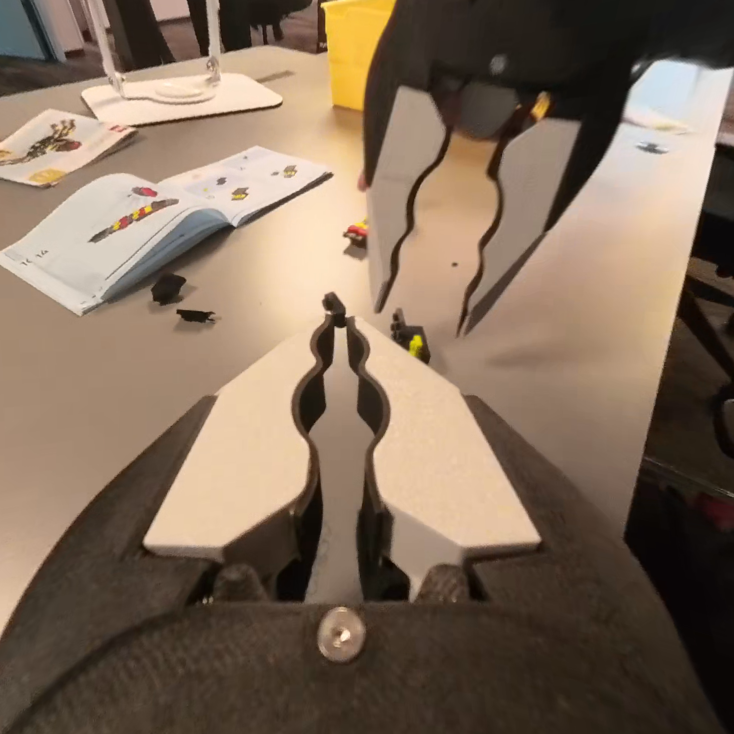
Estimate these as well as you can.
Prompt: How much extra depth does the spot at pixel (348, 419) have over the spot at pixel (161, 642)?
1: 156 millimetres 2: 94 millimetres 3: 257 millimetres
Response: 1

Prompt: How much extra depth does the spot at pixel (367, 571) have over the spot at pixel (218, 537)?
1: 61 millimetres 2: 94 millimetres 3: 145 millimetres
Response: 2

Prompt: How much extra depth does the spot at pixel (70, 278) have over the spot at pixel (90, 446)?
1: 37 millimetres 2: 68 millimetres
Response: 2

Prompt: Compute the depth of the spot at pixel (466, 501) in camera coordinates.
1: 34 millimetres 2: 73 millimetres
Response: 2

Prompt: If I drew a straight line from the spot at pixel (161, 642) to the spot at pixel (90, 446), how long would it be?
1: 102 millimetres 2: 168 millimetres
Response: 2

